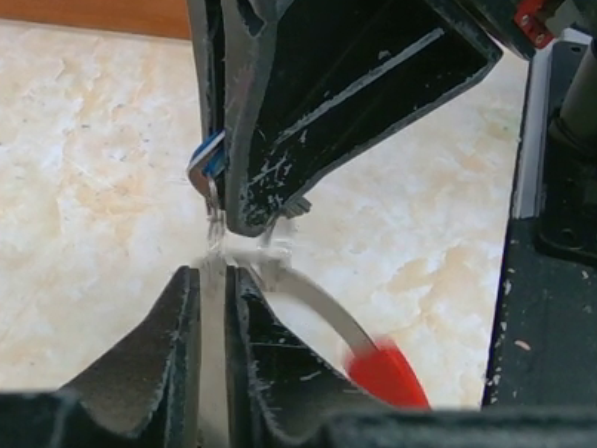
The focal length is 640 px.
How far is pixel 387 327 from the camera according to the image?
32.1 centimetres

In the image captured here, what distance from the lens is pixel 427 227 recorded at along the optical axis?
0.36 metres

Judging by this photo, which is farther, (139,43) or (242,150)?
(139,43)

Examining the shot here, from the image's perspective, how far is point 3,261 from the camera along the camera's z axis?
32.2cm

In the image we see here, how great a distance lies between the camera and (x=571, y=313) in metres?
0.33

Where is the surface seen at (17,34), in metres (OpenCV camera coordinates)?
(-0.214, -0.143, 0.457)

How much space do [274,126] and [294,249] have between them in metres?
0.20

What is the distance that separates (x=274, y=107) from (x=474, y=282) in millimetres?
225

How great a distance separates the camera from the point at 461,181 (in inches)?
15.39

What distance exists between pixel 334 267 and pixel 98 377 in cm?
26.1

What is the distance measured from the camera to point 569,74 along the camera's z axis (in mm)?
457

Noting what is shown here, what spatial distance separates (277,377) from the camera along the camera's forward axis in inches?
3.42

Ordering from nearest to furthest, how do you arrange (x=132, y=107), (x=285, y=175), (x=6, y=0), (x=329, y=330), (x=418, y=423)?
(x=418, y=423)
(x=285, y=175)
(x=329, y=330)
(x=132, y=107)
(x=6, y=0)

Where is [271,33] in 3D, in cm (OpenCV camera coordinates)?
(-0.5, -3.5, 11.8)

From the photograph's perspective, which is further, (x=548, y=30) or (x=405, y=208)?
(x=405, y=208)

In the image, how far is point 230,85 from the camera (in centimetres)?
14.0

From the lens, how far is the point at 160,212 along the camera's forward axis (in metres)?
0.35

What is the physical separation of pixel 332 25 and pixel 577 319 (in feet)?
0.82

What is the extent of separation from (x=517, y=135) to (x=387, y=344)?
189mm

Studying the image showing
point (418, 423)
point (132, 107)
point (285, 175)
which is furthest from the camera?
point (132, 107)

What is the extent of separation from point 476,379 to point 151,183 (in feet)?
0.66

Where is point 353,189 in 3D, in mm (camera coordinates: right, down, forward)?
(30, -20, 380)
